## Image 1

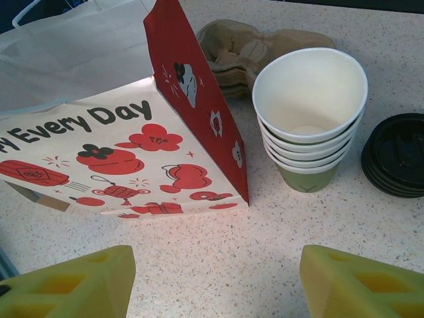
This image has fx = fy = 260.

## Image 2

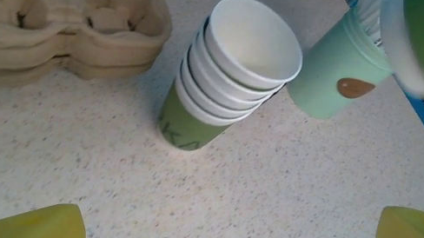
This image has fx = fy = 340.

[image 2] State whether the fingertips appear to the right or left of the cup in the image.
left
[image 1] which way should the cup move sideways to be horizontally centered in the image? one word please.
left
